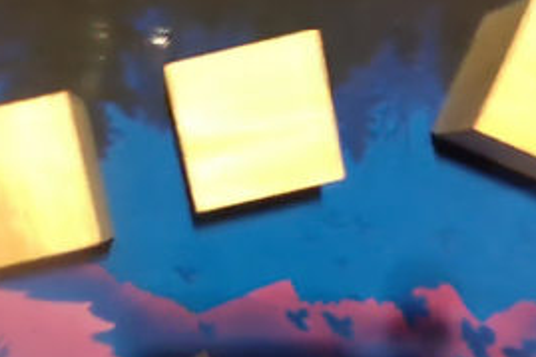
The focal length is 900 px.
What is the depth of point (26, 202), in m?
0.354
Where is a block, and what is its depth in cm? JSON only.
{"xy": [252, 106], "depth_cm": 35.3}
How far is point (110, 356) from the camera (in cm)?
42.1
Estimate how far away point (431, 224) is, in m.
0.419
